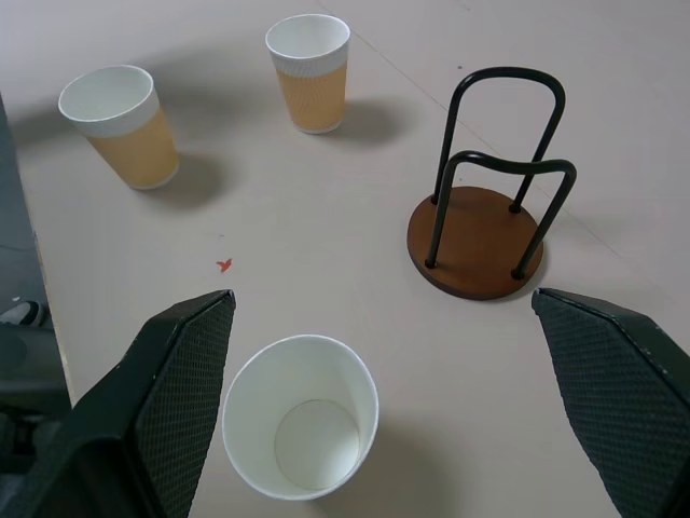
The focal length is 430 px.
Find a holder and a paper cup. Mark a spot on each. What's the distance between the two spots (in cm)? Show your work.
Holder: pixel (478, 263), depth ≈ 31.6 cm
Paper cup: pixel (111, 103), depth ≈ 35.4 cm
Offset across the image ≈ 32.5 cm
Depth offset = 35.4 − 31.6 = 3.8 cm
Total distance = √(offset across the image² + depth offset²) = √(32.5² + 3.8²) = 32.7 cm
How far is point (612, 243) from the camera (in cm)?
33.0
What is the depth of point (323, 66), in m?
0.350
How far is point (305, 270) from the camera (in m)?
0.328
